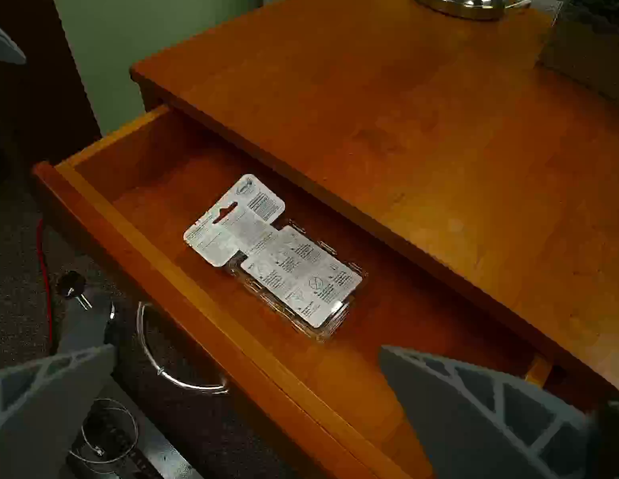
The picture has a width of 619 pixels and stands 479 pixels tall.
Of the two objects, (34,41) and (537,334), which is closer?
(537,334)

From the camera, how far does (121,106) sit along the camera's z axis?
2.804 feet

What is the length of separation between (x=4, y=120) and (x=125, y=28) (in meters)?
0.32

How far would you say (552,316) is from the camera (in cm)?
27.3

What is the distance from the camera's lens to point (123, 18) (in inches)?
29.05

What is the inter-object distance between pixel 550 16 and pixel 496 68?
29.3 cm

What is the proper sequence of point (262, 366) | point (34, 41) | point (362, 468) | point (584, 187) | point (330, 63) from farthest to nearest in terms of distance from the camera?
point (34, 41), point (330, 63), point (584, 187), point (262, 366), point (362, 468)

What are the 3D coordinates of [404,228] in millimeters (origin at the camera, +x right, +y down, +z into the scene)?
(74, -8, 308)

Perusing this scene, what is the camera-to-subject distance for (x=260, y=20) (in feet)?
1.66

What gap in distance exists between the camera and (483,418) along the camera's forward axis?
0.238 feet

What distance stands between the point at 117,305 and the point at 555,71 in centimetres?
95.5

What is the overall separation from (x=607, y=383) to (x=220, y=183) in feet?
1.33

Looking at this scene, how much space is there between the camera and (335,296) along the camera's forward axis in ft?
1.14

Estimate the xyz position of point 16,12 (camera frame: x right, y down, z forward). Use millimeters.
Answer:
(-475, -385, 524)

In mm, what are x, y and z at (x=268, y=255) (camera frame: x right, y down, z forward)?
(-37, 15, 367)

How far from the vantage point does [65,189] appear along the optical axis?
32.6 cm

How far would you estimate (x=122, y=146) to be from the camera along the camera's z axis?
39.0 cm

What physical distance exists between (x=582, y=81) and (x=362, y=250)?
372mm

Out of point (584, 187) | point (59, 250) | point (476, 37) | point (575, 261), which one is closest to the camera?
point (575, 261)

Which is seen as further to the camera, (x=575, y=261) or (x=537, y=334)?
(x=575, y=261)

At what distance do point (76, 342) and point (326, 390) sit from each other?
0.64m

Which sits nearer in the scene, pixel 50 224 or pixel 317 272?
pixel 317 272

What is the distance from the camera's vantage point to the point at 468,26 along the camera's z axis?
551mm
